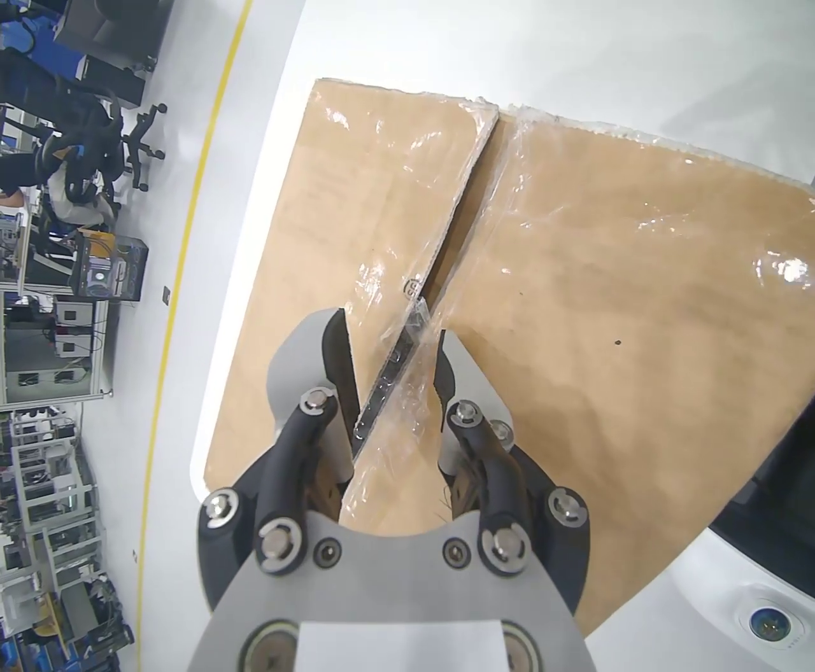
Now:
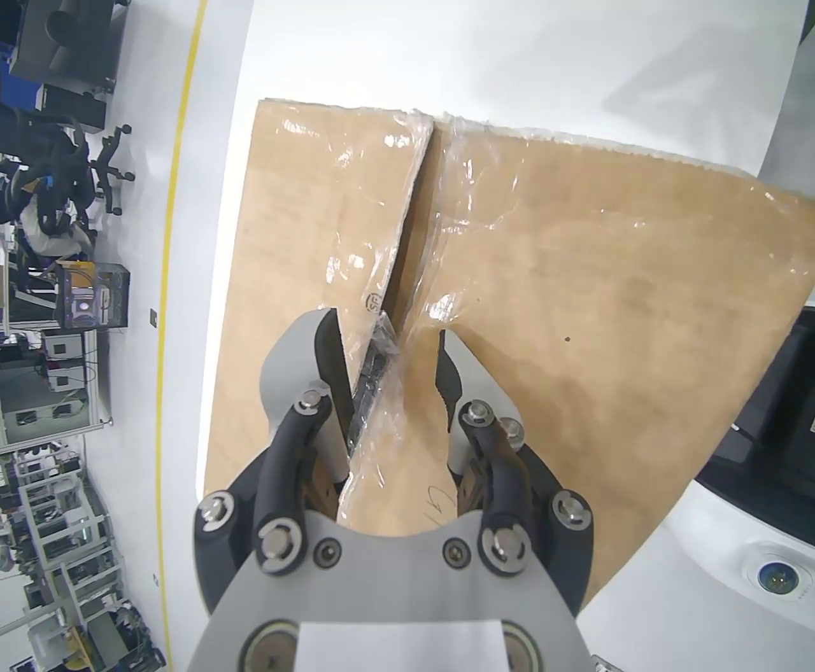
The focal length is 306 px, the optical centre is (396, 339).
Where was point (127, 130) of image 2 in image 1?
[163, 109]
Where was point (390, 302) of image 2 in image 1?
[427, 290]
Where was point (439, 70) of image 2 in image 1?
[488, 75]
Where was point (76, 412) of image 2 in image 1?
[78, 380]
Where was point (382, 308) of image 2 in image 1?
[421, 294]
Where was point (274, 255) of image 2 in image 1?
[312, 233]
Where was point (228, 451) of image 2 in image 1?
[237, 428]
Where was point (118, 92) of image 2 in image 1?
[158, 71]
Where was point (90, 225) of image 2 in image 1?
[115, 198]
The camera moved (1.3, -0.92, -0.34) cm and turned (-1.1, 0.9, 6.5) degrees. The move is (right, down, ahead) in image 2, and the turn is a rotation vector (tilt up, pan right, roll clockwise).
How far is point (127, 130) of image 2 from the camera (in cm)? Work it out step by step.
Match in image 1: (163, 109)
Lens distortion: too large to triangulate
Depth ≈ 200.7 cm
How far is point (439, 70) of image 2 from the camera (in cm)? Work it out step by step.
Match in image 1: (488, 75)
Lens distortion: too large to triangulate
Depth ≈ 26.9 cm
